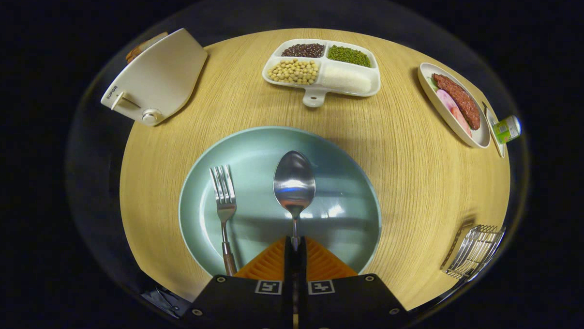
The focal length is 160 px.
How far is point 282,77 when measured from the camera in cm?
19.0

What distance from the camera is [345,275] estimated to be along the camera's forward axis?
0.069 m

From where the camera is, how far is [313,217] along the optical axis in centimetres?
14.8

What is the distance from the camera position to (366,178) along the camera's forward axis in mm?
127

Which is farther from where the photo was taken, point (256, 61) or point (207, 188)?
point (256, 61)

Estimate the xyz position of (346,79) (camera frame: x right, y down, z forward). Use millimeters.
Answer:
(72, -133, 176)

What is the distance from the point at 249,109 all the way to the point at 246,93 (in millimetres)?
37

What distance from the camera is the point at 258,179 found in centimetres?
16.3

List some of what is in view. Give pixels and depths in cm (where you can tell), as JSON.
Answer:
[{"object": "fork", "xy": [223, 202], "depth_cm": 16.0}, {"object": "wire cutlery holder", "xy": [474, 251]}, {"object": "spoon", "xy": [294, 184], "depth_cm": 14.3}, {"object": "plate", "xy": [340, 227], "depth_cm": 14.0}, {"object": "desk", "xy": [417, 188], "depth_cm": 14.5}]

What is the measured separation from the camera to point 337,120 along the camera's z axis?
0.582ft

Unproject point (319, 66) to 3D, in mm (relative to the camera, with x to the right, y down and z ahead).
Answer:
(38, -165, 186)

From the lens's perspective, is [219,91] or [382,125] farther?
[219,91]

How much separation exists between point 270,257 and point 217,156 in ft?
0.406

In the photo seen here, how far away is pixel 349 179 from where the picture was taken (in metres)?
0.140

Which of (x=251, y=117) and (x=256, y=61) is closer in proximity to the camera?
(x=251, y=117)

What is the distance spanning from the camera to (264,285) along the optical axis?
5.7cm

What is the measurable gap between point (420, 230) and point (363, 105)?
0.197m

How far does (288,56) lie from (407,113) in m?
0.208
